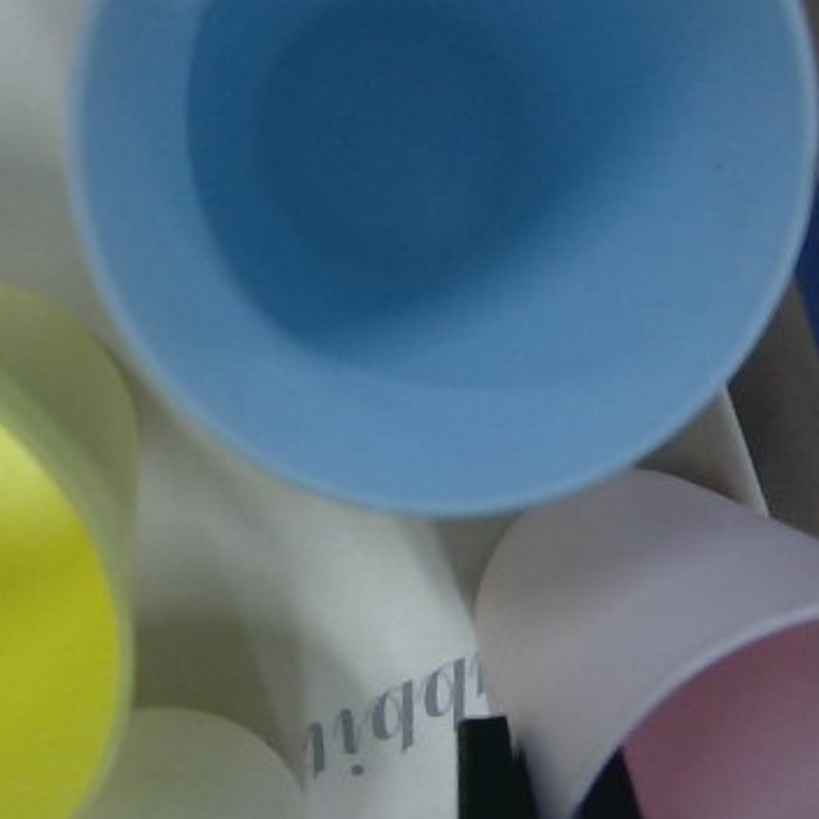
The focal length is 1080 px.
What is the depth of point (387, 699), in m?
0.22
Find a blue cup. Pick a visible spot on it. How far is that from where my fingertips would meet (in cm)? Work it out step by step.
Where the fingertips would meet: pixel (539, 787), depth ≈ 16.0 cm
Blue cup: pixel (445, 122), depth ≈ 18.2 cm
Ahead = object depth − fingertip depth = 18.2 − 16.0 = 2.2 cm
Right of the fingertips ≈ -1.4 cm
Down from the fingertips ≈ -10.4 cm
Distance = √(ahead² + right² + down²) = √(2.2² + (-1.4)² + (-10.4)²) = 10.7 cm
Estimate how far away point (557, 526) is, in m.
0.19
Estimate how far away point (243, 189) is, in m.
0.18
